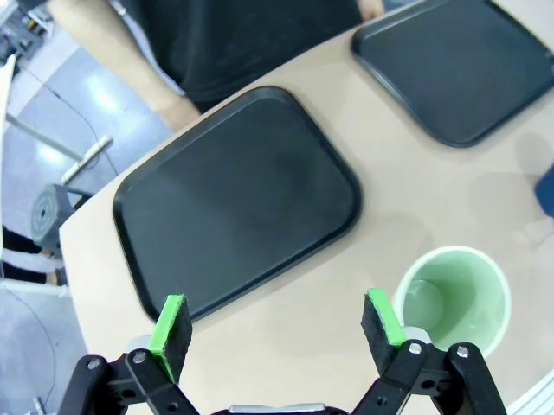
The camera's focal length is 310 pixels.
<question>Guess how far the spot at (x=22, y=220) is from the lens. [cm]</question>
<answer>189.8 centimetres.</answer>
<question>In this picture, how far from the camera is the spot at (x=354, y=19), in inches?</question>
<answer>The camera is 18.6 inches from the spot at (x=354, y=19).</answer>
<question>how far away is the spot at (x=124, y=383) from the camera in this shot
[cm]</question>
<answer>Its depth is about 8.3 centimetres.</answer>
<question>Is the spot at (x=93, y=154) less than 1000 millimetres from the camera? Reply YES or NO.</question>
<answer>NO</answer>
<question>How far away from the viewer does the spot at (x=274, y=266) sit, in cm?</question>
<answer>About 38.8 centimetres.</answer>
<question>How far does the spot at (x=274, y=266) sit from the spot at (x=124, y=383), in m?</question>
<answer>About 0.309 metres.</answer>
